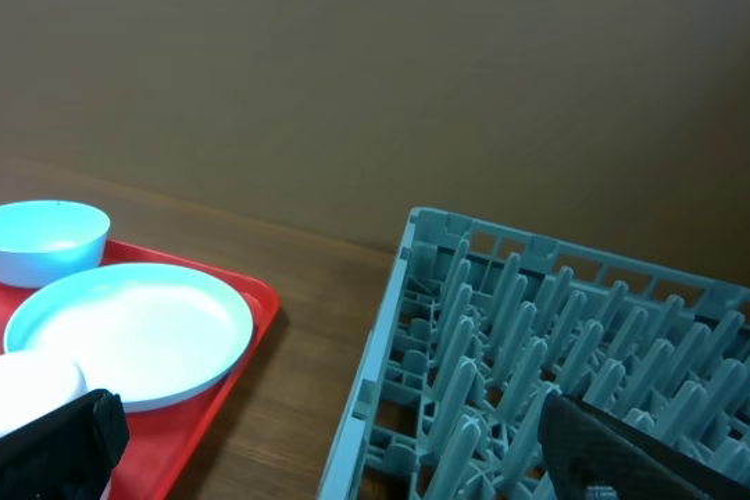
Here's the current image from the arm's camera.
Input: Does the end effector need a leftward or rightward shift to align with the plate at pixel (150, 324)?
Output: left
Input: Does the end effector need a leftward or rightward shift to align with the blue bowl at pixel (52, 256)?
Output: left
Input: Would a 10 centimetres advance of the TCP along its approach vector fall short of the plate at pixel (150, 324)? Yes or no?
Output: yes
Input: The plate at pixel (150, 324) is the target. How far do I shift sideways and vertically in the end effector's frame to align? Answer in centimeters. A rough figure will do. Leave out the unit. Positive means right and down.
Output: [-16, 15]
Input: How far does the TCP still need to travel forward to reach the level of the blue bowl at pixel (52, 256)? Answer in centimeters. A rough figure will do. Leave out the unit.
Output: 28
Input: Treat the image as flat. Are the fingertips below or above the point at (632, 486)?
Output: above
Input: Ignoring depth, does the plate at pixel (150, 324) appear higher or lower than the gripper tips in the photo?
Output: higher
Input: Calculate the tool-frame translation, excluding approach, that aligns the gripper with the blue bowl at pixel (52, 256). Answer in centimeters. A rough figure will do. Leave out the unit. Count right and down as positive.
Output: [-25, 10]
